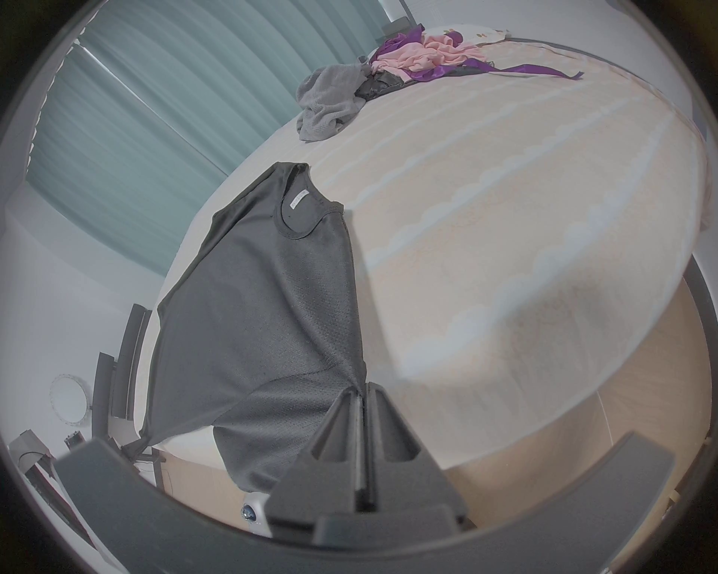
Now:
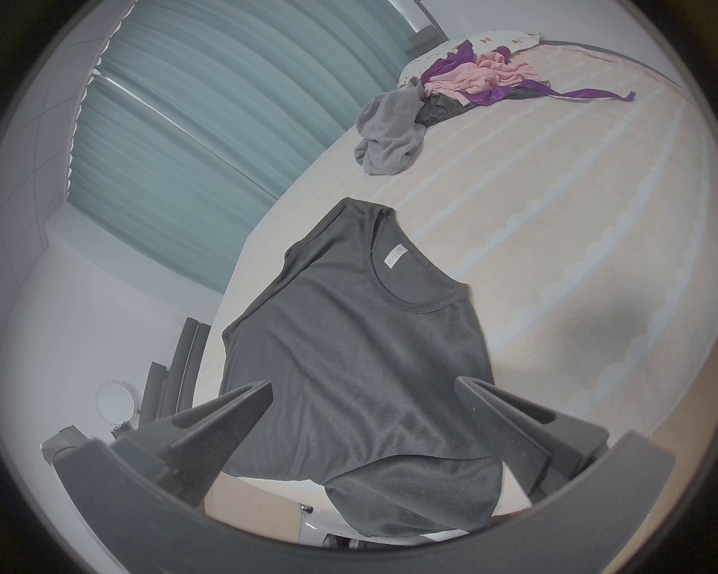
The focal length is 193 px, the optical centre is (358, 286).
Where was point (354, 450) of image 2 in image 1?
[242, 383]
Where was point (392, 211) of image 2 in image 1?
[306, 166]
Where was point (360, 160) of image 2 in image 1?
[300, 130]
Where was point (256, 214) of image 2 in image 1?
[205, 190]
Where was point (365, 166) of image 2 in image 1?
[301, 133]
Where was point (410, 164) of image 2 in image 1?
[340, 130]
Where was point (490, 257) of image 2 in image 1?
[380, 189]
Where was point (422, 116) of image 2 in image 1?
[362, 90]
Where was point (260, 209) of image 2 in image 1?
[210, 185]
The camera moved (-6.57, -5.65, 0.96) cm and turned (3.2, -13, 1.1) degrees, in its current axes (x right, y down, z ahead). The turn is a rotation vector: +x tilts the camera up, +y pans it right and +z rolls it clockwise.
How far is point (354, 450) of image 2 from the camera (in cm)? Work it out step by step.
In image 1: (242, 383)
Lens distortion: too large to triangulate
Estimated depth ≈ 15.1 cm
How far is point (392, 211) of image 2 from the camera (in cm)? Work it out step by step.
In image 1: (306, 166)
Lens distortion: too large to triangulate
Estimated depth ≈ 28.5 cm
